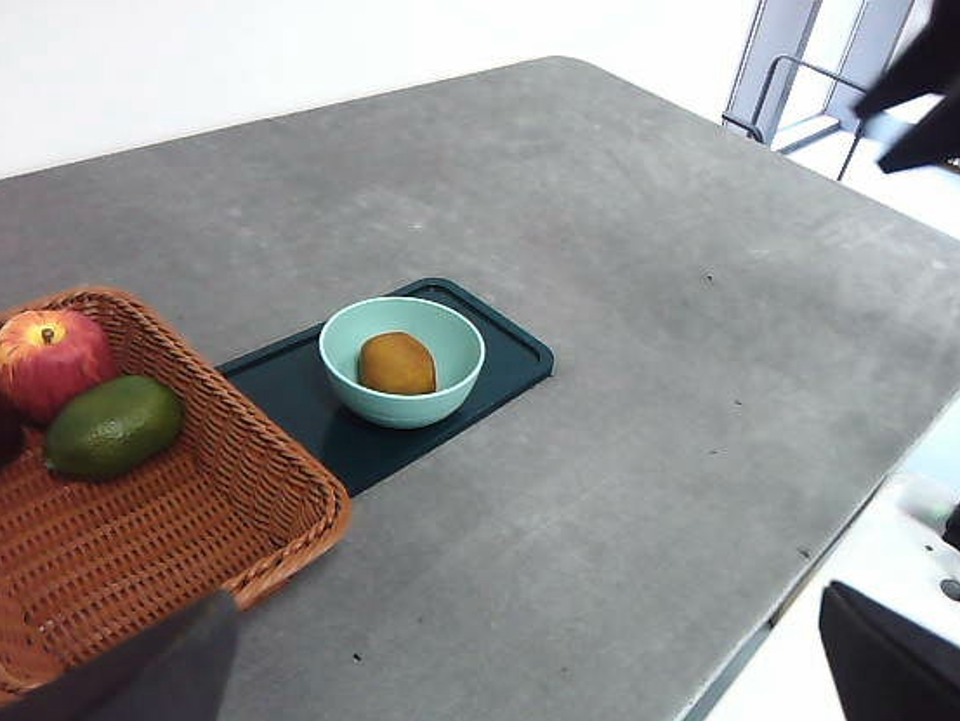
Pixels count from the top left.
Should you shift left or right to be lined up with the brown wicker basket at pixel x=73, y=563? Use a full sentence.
To center on the brown wicker basket, the arm must translate left.
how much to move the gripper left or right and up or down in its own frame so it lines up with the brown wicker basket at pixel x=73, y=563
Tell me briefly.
You'd move 268 millimetres left and 170 millimetres down.
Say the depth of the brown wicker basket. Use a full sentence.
Seen from the camera, the brown wicker basket lies at a depth of 461 millimetres.
